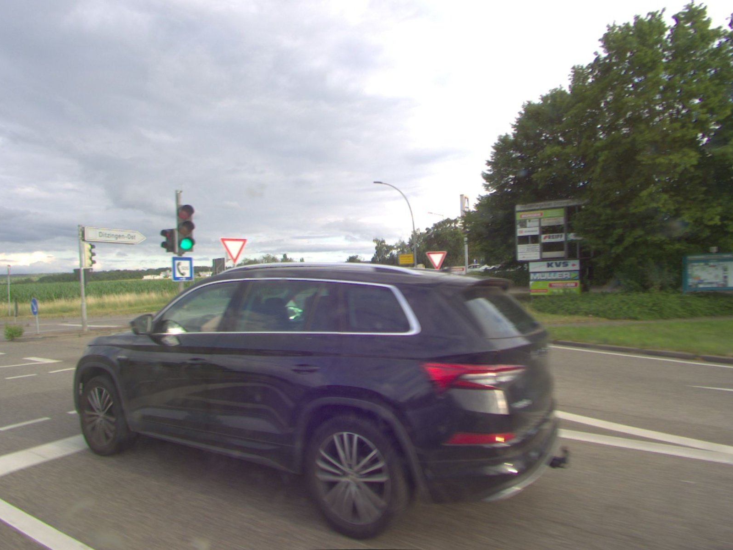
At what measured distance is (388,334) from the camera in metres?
2.68

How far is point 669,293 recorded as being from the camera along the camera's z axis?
744 inches

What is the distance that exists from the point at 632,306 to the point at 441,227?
127ft

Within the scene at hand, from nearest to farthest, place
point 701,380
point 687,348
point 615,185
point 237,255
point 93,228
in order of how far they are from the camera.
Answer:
1. point 701,380
2. point 687,348
3. point 237,255
4. point 93,228
5. point 615,185

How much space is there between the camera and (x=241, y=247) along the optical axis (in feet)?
43.5

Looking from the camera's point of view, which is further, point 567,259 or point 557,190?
point 557,190

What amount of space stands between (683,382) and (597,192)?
15.7m

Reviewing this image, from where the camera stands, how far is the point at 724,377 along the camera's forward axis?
7302 millimetres

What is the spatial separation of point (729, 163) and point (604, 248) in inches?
205

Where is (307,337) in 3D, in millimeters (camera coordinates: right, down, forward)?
(-405, 412, 3059)

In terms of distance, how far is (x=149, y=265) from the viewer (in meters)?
11.1

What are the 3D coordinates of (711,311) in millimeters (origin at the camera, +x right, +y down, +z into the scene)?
(13272, 1356, 17361)

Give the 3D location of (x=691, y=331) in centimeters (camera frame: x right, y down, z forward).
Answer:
(911, 153, 1263)

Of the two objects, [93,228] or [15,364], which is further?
[93,228]

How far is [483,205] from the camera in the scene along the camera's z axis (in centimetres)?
2702

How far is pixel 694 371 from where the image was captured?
776cm

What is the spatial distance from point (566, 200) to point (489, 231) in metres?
4.54

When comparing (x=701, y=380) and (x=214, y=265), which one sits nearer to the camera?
(x=701, y=380)

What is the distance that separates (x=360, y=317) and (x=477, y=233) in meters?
24.4

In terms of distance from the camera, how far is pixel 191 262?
1159cm

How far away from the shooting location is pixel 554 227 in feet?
84.0

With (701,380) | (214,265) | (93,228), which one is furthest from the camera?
(214,265)

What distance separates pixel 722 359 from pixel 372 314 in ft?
28.3
